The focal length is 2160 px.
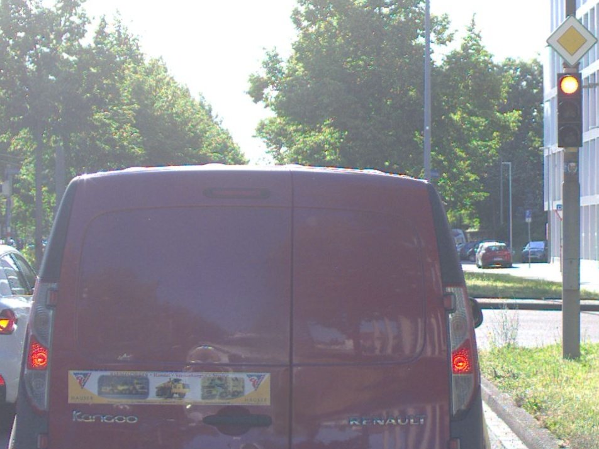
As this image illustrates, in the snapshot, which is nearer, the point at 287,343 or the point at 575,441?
the point at 287,343

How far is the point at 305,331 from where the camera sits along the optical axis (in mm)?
7452

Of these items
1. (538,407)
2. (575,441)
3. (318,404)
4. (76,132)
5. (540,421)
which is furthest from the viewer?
(76,132)

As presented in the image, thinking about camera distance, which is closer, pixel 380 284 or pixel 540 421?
pixel 380 284

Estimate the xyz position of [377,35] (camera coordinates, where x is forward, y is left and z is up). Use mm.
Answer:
(66258, -2413, 5759)

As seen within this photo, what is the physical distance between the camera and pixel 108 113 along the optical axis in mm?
68685

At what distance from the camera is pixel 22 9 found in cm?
6926

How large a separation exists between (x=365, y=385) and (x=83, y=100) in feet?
206

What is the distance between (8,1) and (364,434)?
63.5 m

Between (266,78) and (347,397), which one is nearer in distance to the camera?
(347,397)

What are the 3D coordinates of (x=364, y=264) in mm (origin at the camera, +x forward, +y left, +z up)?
(7523, -227, -139)

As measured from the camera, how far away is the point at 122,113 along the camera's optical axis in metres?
69.8

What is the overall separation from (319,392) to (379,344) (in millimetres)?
265

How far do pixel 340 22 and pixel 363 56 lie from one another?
3.13 m

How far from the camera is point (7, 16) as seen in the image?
228 ft

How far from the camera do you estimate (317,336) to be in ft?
24.4

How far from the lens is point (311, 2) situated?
229ft

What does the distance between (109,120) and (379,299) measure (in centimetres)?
6179

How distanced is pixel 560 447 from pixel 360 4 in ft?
177

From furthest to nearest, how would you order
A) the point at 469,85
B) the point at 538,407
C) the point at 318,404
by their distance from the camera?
1. the point at 469,85
2. the point at 538,407
3. the point at 318,404

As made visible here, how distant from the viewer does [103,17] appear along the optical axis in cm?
6910

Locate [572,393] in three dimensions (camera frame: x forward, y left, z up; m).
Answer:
(18.27, -2.32, -1.42)

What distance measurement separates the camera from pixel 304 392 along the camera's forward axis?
7460 mm
